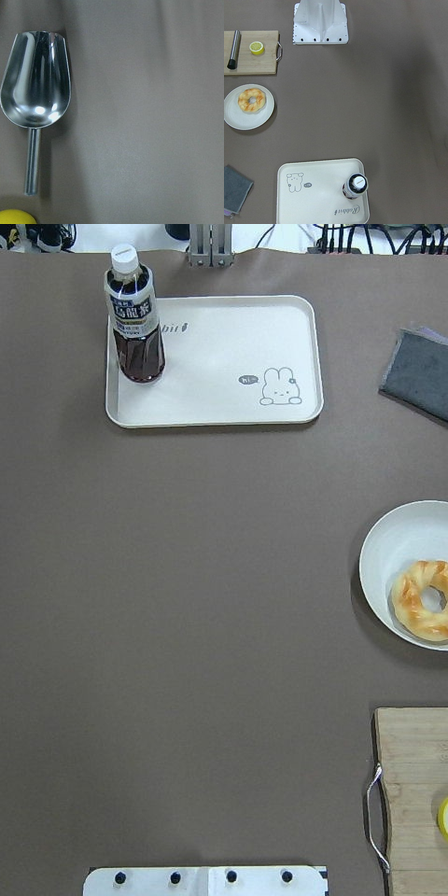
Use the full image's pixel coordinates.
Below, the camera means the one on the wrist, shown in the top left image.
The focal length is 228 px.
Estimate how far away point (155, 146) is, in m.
0.383
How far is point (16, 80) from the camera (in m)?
0.325
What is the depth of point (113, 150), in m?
0.378
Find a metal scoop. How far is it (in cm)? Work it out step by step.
Position in the image: (35, 93)
Edge pixels: (0, 101), (58, 119)
Span in pixels = sqrt((58 - 0)**2 + (119 - 101)**2) = 61 px
True span ~ 8.3 cm
Distance from the camera = focal length * true span / span in pixels = 228 * 8.3 / 61 = 31.0 cm
